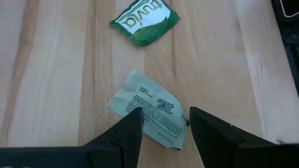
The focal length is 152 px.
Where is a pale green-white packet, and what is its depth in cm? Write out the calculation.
Position in the image: (148, 108)
Endpoints: (121, 87), (185, 132)
Apparent span = sqrt((185 - 121)**2 + (132 - 87)**2) = 78 px
Actual span ~ 5.7 cm
Distance = focal length * actual span / apparent span = 152 * 5.7 / 78 = 11.1 cm
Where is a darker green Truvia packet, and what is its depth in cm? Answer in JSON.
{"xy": [145, 20], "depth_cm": 12.5}
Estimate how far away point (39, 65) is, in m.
0.11
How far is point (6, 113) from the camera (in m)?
0.10
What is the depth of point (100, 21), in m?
0.12
